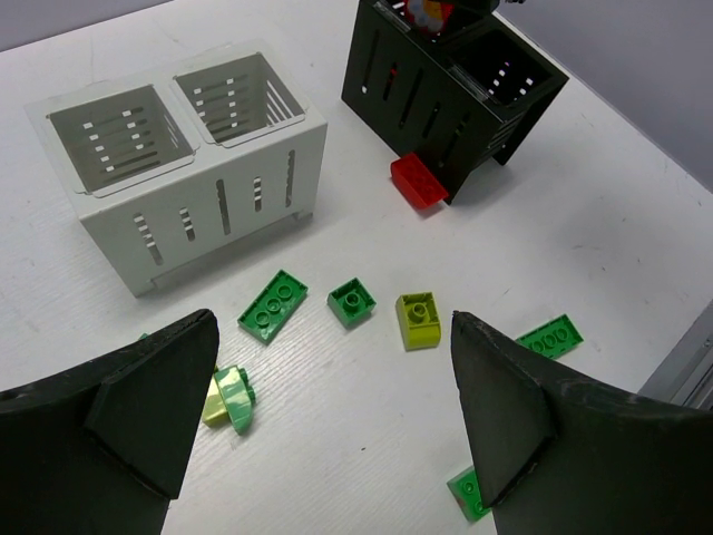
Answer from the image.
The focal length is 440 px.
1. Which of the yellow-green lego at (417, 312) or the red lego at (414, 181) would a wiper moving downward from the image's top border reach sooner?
The red lego
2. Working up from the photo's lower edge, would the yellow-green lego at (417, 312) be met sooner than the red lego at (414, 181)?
Yes
